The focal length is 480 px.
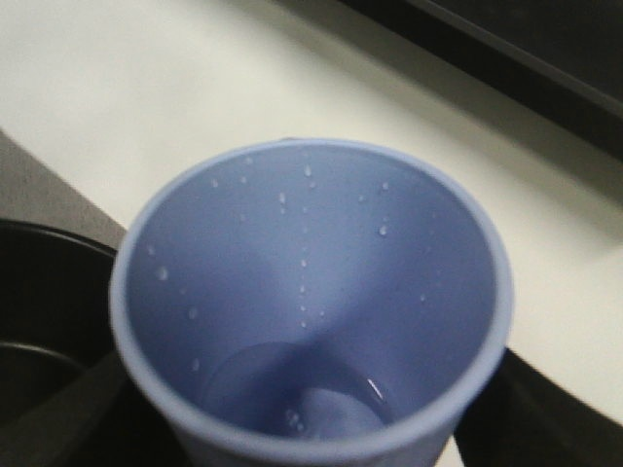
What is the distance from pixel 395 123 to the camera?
358 millimetres

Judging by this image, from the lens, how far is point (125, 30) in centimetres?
43.1

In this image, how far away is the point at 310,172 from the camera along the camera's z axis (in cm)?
12.6

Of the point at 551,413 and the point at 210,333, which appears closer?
the point at 551,413

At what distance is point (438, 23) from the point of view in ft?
0.886

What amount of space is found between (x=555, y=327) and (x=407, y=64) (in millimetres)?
219

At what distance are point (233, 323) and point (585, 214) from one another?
0.285 m

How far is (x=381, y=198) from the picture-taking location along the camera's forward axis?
0.122m

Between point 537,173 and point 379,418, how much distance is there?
0.972 feet

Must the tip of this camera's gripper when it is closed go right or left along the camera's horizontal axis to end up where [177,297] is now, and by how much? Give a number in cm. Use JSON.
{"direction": "left", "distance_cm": 3.4}

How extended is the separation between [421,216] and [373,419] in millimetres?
50

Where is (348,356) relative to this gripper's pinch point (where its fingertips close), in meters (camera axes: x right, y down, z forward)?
(0.009, 0.008, 0.025)

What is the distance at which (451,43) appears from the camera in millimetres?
273

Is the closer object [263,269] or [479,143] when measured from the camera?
[263,269]

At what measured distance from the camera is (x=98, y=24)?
0.441 meters

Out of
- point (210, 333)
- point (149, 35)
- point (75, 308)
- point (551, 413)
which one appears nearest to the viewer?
point (551, 413)

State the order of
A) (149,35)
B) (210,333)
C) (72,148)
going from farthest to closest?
(72,148)
(149,35)
(210,333)

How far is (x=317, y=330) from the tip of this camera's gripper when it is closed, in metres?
0.029

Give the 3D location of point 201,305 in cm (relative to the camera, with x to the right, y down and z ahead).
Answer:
(-2.7, 2.1, 12.1)

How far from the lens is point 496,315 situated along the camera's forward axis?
95mm

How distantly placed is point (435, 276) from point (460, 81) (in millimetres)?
256

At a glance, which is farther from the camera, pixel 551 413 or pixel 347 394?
pixel 347 394

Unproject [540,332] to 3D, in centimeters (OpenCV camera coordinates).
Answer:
(17.2, 8.2, 35.8)

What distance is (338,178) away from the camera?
0.410 feet

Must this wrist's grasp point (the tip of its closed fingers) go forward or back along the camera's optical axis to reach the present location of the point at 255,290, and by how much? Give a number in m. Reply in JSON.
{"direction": "forward", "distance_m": 0.019}

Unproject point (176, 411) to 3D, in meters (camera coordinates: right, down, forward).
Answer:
(-0.020, 0.029, 0.074)

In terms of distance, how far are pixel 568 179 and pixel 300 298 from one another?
259 mm
